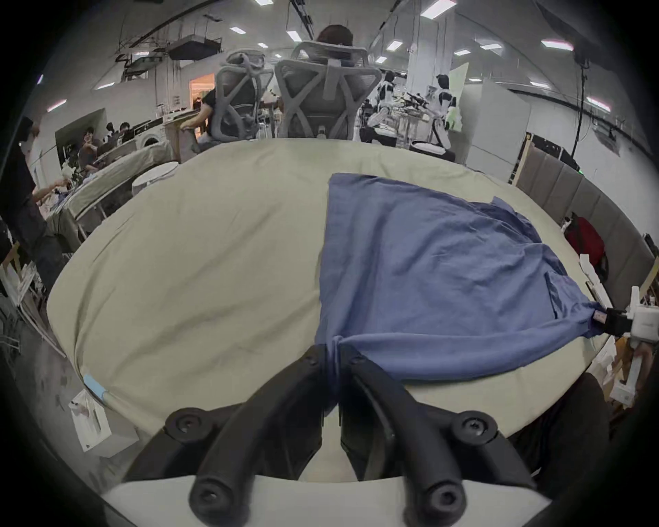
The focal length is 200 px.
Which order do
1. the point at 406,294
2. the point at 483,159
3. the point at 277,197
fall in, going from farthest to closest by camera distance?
the point at 483,159, the point at 277,197, the point at 406,294

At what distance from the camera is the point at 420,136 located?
2.868 metres

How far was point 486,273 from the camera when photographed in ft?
0.775

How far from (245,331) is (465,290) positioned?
262 millimetres

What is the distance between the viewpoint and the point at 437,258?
25.4cm

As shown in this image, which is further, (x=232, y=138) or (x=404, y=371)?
(x=232, y=138)

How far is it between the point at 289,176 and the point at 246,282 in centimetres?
34.5

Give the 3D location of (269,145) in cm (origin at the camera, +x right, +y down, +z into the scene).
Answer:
(-27.3, -53.2, 75.1)

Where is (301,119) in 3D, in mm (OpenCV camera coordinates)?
(-154, -783, 869)

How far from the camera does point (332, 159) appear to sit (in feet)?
1.934

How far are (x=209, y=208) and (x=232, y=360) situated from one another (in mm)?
308

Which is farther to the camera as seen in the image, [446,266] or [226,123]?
[226,123]

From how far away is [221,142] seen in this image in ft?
3.648

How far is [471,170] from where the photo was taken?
0.875 m

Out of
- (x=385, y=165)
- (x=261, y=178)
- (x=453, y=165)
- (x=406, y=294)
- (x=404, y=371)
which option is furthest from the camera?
(x=453, y=165)

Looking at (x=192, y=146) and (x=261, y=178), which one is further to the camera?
(x=192, y=146)

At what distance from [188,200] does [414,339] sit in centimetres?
49.9

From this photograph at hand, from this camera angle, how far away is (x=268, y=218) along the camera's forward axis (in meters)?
0.309

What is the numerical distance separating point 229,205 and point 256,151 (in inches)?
18.90

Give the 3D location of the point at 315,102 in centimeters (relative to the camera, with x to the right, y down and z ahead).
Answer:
(-7.3, -82.2, 77.1)

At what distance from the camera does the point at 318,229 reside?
11.57 inches

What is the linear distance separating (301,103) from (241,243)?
37.63 inches

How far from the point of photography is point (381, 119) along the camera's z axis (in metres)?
2.888
